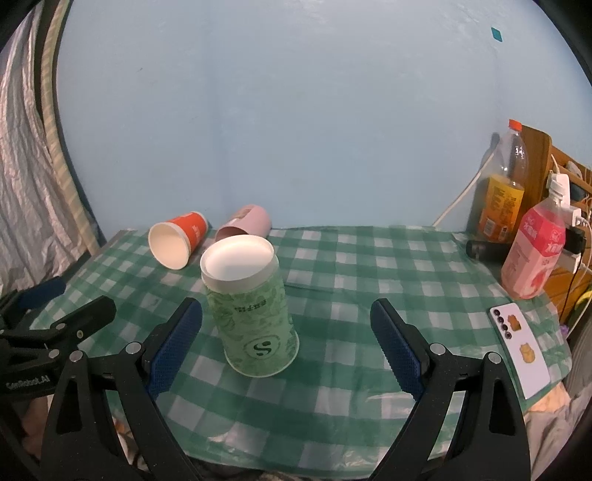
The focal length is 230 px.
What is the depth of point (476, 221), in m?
0.39
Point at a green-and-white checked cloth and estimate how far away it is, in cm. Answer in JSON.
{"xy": [325, 418], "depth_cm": 16.6}
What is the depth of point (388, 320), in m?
0.09
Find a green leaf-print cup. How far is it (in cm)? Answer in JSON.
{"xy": [241, 278], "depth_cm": 15.2}
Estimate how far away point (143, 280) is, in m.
0.35
